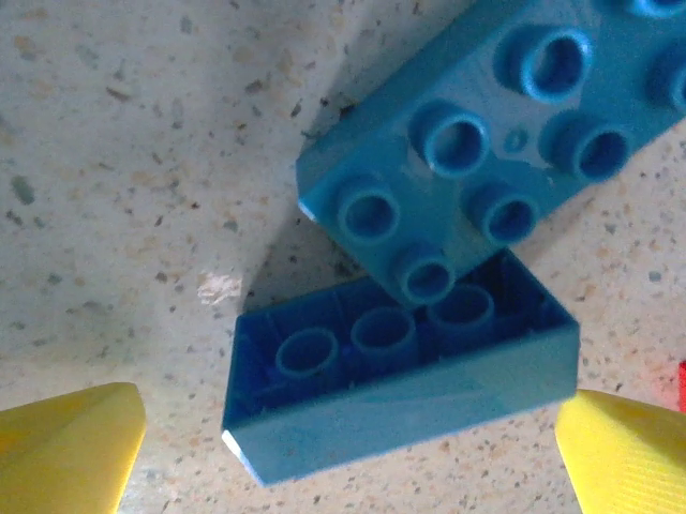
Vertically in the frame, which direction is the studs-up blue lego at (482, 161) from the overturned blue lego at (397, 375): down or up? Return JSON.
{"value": "up"}

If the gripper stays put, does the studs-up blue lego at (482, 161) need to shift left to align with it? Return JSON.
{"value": true}

